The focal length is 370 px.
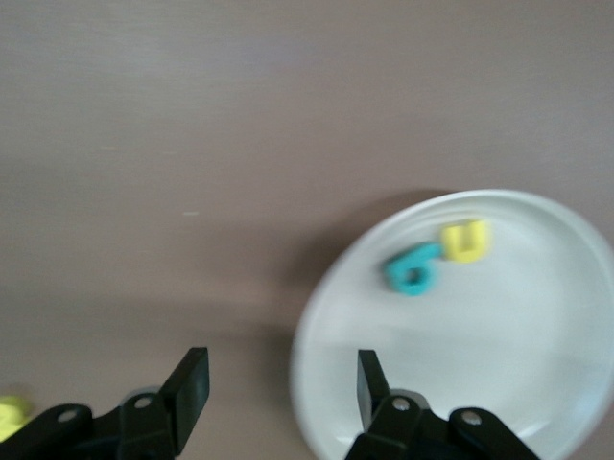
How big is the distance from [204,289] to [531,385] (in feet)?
0.717

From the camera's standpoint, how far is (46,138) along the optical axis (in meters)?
0.188

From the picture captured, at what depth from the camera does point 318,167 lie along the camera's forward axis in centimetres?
20.5

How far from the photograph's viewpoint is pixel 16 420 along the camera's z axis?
20.9 centimetres

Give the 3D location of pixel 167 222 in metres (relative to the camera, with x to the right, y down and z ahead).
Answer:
(-0.078, -0.005, 0.203)

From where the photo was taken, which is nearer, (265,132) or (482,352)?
(265,132)

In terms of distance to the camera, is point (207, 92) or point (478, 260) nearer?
point (207, 92)

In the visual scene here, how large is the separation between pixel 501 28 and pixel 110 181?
0.227 metres

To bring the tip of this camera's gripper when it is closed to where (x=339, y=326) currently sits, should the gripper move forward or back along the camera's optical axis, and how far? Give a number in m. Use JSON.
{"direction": "forward", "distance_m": 0.054}

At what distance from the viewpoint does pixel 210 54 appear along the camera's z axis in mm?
189

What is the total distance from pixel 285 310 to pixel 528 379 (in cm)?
16.7

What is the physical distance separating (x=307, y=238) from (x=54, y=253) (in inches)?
5.45

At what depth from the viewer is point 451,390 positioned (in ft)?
0.781

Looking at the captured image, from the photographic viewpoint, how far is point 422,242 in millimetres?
214

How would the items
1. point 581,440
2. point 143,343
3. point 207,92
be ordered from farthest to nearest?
point 581,440 → point 143,343 → point 207,92

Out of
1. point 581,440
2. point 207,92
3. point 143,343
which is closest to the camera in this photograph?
point 207,92

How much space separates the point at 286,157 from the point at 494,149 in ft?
0.395

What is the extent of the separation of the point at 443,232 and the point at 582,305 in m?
0.102

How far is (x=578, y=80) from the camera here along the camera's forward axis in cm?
21.1

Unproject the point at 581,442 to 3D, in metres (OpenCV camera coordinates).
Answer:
(0.192, 0.149, 0.260)

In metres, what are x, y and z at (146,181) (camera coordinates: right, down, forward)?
(-0.087, -0.027, 0.198)

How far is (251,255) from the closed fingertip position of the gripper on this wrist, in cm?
7.0

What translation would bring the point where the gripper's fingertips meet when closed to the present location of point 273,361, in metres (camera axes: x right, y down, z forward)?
(-0.011, 0.020, 0.062)

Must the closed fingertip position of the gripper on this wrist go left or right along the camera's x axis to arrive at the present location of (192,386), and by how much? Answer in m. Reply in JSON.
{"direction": "left", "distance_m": 0.031}

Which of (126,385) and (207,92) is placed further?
(126,385)

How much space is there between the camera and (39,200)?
0.194 metres

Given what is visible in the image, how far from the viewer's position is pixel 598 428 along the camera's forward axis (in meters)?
0.259
